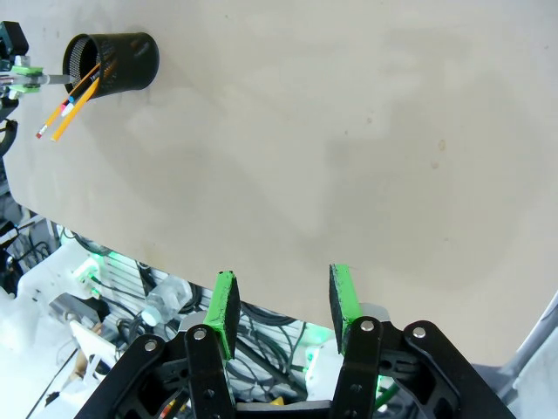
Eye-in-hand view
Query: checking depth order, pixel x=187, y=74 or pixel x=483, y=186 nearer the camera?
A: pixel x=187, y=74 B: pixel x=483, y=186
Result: B
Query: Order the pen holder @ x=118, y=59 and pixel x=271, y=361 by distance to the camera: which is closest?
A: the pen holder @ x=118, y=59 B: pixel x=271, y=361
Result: A
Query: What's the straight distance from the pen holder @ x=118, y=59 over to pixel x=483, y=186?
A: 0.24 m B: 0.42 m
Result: B
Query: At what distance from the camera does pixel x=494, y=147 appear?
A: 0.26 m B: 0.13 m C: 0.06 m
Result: A
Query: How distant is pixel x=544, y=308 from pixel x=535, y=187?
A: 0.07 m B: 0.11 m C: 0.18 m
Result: C
